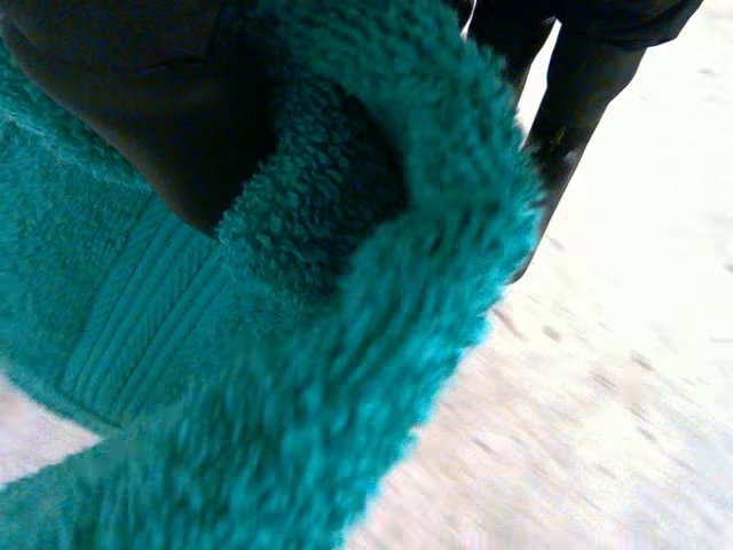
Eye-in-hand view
<question>So how far away from us is pixel (x=678, y=377) in this picture?</question>
<answer>20.4 in</answer>
<question>Range to pixel (x=633, y=466)?</question>
<answer>19.0 in</answer>
<question>Find the depth of pixel (x=651, y=293).</question>
<answer>21.6 in</answer>
<question>What's the camera depth reading for pixel (x=725, y=423)?</question>
<answer>19.8 in</answer>
<question>What's the range from the camera to pixel (x=686, y=526)?</question>
<answer>18.4 in</answer>
